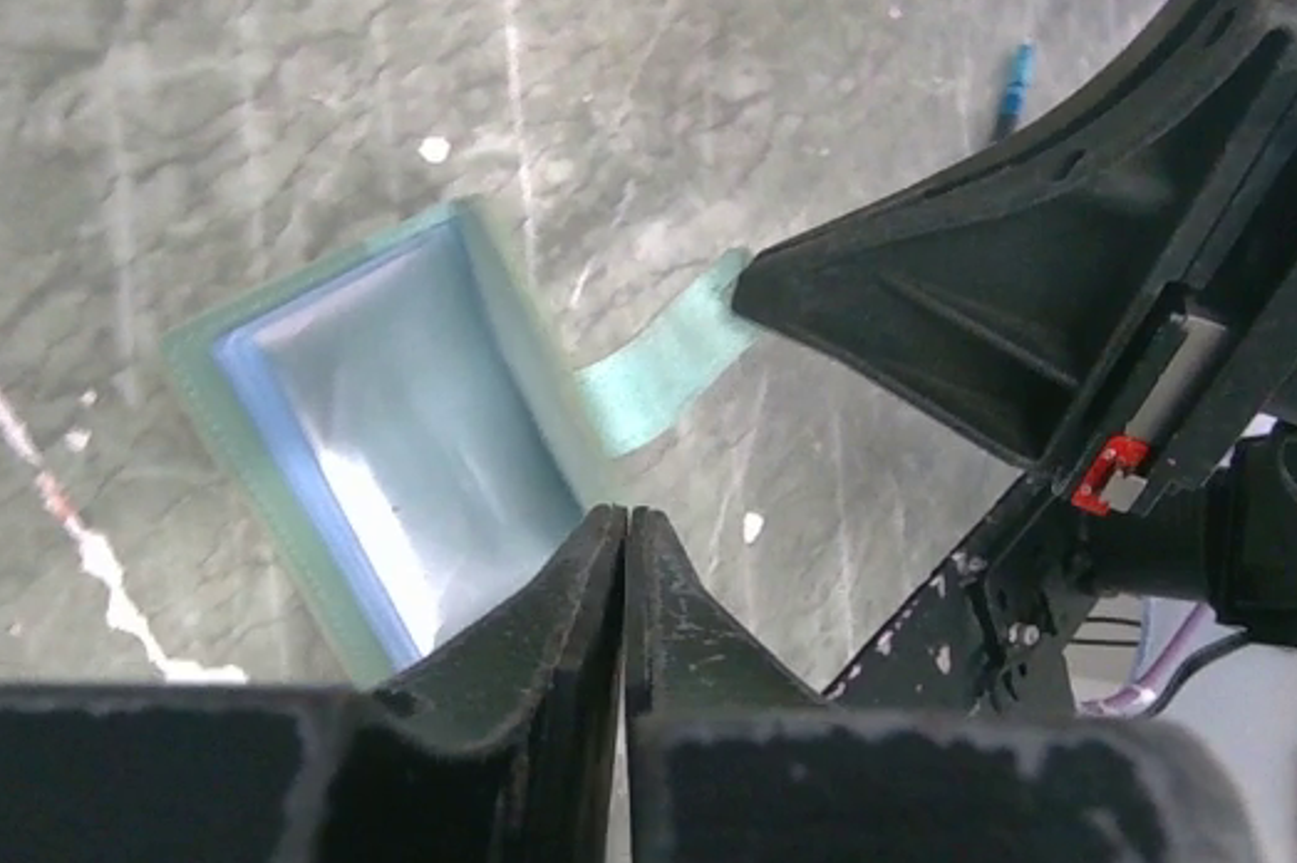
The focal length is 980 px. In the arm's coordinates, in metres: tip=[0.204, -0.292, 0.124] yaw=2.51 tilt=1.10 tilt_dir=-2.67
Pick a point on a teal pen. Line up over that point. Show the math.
Teal pen: at (1013, 97)
Spot straight below the gripper: (355, 506)
Offset right in the picture ~ 0.299 m
Offset up in the picture ~ 0.175 m
Picture right, in the arm's axes = (cos(yaw), sin(yaw)) = (cos(2.51), sin(2.51)) = (-0.807, 0.590)
Picture up, in the arm's axes = (-sin(yaw), cos(yaw)) = (-0.590, -0.807)
Move = offset right * picture right + offset up * picture up = 0.299 * (-0.807, 0.590) + 0.175 * (-0.590, -0.807) = (-0.345, 0.035) m
Goal = tip + move = (0.204, -0.292) + (-0.345, 0.035) = (-0.141, -0.257) m
Length of the move = sqrt((-0.345)**2 + 0.035**2) = 0.347 m
Already lined up (within 0.02 m)? 0.347 >= 0.02, so no
